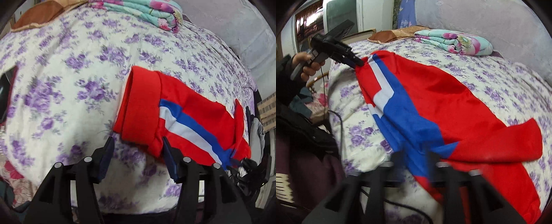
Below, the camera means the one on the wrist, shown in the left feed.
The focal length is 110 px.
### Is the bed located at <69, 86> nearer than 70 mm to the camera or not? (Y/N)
N

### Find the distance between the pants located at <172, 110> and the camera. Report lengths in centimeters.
12.5 cm

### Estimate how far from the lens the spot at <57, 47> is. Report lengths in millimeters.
150 mm

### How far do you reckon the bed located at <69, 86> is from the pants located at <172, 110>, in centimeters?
15.4 cm

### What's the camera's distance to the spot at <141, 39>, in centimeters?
24.0 cm

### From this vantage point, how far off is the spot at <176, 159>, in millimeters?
77 mm

